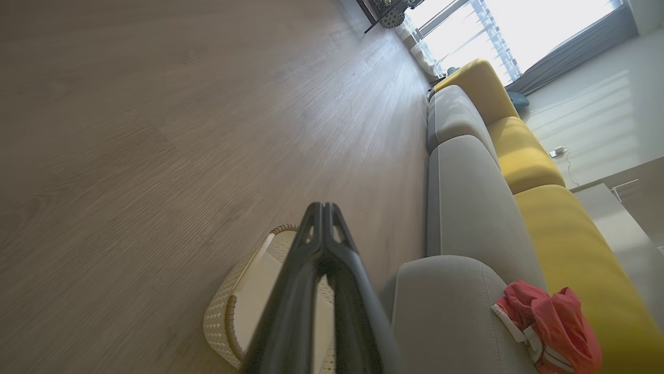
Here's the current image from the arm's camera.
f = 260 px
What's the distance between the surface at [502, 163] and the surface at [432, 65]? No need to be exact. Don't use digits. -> two hundred one centimetres
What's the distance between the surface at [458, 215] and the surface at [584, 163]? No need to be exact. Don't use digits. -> one hundred seventy-two centimetres
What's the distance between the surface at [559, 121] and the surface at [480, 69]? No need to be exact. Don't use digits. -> ninety-eight centimetres
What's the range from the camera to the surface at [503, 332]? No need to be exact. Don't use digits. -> forty-eight centimetres
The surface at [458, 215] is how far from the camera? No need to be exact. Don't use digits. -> one hundred eleven centimetres
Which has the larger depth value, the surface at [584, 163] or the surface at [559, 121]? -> the surface at [559, 121]
